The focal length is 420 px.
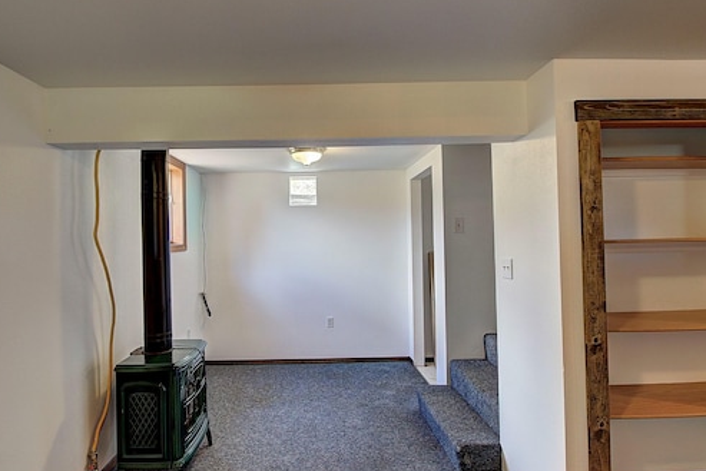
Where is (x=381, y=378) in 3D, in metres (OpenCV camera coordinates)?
(0.28, 1.49, 4.33)

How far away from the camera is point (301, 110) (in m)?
2.07

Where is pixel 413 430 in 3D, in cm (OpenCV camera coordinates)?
(44, 146, 314)

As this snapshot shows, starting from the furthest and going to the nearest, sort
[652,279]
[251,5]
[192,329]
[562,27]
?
[192,329], [652,279], [562,27], [251,5]

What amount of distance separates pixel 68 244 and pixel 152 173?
0.61 meters

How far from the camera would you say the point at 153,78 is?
1.90m

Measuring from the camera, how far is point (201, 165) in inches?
171

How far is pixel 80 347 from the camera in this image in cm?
224

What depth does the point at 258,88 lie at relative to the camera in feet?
6.74

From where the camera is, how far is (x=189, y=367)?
2.46 metres

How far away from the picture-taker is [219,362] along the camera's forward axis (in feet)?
15.7

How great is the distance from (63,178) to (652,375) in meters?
3.40

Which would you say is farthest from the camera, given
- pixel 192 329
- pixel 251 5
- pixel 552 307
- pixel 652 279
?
pixel 192 329

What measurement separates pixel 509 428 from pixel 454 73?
1.95 m

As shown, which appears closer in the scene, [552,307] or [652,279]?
[552,307]

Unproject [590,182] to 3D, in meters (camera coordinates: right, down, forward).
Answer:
(1.01, -0.23, 1.86)

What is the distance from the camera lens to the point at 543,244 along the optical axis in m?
2.02

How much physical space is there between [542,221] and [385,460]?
181 centimetres

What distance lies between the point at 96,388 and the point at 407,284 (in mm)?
3418

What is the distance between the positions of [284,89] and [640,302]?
7.31 ft

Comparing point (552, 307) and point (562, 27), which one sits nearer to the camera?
point (562, 27)

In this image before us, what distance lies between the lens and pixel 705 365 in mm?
2481

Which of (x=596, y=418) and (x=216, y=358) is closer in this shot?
(x=596, y=418)
